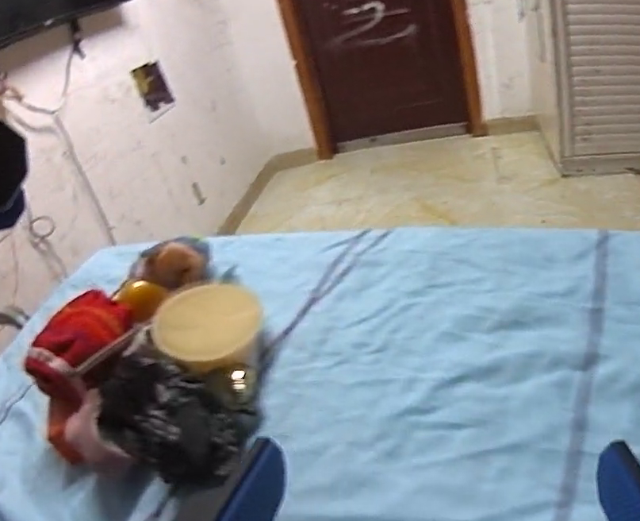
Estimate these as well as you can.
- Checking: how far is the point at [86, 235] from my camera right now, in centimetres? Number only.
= 138
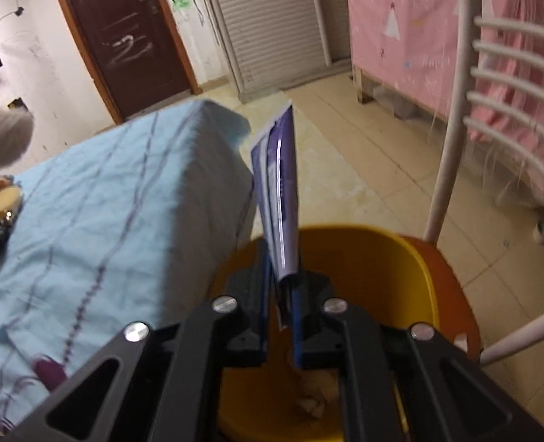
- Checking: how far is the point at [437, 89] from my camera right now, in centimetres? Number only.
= 94
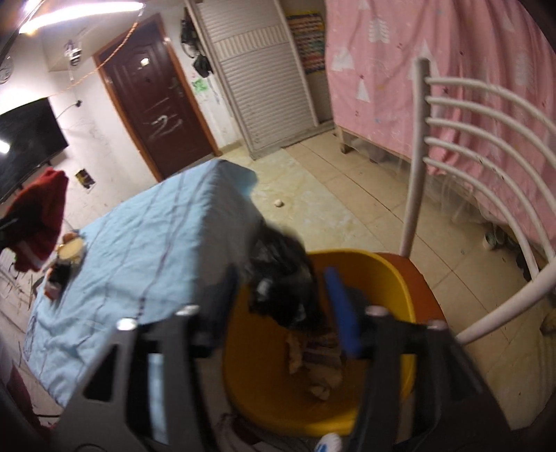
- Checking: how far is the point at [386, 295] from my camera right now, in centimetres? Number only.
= 25
